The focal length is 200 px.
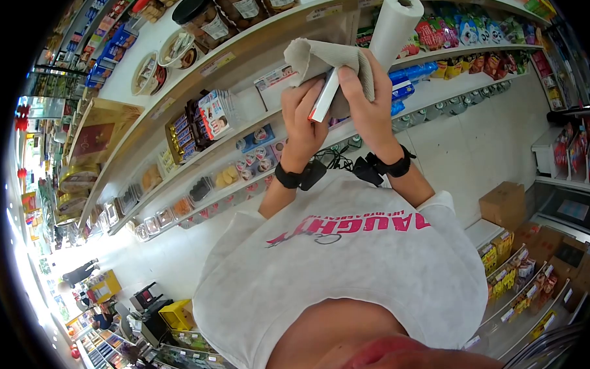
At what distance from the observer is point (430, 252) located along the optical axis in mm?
210

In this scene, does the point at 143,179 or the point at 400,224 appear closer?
the point at 400,224

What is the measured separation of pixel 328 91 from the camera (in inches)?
8.01

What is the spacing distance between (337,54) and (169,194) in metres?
1.586

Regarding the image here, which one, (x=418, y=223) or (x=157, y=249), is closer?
(x=418, y=223)

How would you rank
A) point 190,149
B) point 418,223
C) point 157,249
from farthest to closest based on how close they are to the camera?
point 157,249
point 190,149
point 418,223

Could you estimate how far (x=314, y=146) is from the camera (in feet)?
1.007

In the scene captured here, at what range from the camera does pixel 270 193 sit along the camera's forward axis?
1.338ft

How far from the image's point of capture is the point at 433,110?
47.61 inches

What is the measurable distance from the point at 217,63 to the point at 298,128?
1.251 ft

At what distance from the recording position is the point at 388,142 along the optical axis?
0.785 ft

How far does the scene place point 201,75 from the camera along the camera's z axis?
452 millimetres

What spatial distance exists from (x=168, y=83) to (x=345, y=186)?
58.9 cm

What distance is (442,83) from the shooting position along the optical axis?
0.916 metres

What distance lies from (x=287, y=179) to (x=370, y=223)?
16.7cm

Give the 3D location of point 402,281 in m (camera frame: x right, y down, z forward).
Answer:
(0.120, 0.111, 0.184)

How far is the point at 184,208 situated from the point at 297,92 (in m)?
1.292

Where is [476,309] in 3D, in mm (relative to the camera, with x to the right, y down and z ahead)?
(206, 145, 121)

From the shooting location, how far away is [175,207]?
1260mm

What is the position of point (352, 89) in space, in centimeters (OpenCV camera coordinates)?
(5.9, -10.2, 18.9)

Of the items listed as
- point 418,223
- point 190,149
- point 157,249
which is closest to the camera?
point 418,223

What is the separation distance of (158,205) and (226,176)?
0.881 meters

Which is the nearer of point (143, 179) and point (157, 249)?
point (143, 179)
